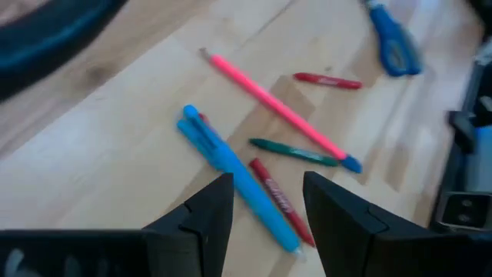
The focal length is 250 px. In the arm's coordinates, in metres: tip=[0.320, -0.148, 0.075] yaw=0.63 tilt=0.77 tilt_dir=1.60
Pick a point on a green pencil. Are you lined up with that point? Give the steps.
Green pencil: at (296, 151)
Spot straight below the gripper: (208, 193)
Offset right in the image: about 0.073 m
Offset up in the image: about 0.036 m
Image right, in the arm's axes = (cos(yaw), sin(yaw)) = (cos(0.63), sin(0.63)) = (0.808, 0.589)
Image up, in the arm's axes = (-sin(yaw), cos(yaw)) = (-0.589, 0.808)
Move = offset right * image right + offset up * image up = 0.073 * (0.808, 0.589) + 0.036 * (-0.589, 0.808) = (0.038, 0.072) m
Goal = tip + move = (0.320, -0.148) + (0.038, 0.072) = (0.358, -0.076) m
Distance to move = sqrt(0.038^2 + 0.072^2) = 0.081 m
Lined up (within 0.02 m)? 0.081 >= 0.02, so no
